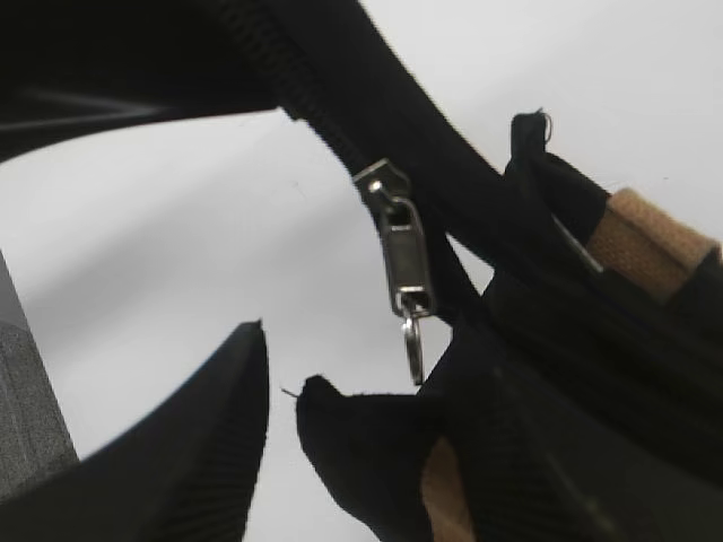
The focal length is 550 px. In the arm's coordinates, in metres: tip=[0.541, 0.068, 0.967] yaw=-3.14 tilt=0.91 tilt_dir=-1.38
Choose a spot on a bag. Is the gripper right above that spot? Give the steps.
Bag: at (566, 420)
Where the gripper would land: (371, 381)
Offset right in the picture: about 0.037 m
Offset up in the picture: about -0.017 m
Picture right, in the arm's axes = (cos(yaw), sin(yaw)) = (cos(-3.14), sin(-3.14)) = (-1.000, -0.002)
Picture up, in the arm's axes = (-sin(yaw), cos(yaw)) = (0.002, -1.000)
Move = offset right * picture right + offset up * picture up = 0.037 * (-1.000, -0.002) + (-0.017) * (0.002, -1.000) = (-0.037, 0.017) m
New position = tip + move = (0.541, 0.068) + (-0.037, 0.017) = (0.504, 0.085) m
Distance to move = sqrt((-0.037)^2 + 0.017^2) = 0.041 m
Lined up (within 0.02 m)? 0.041 >= 0.02, so no
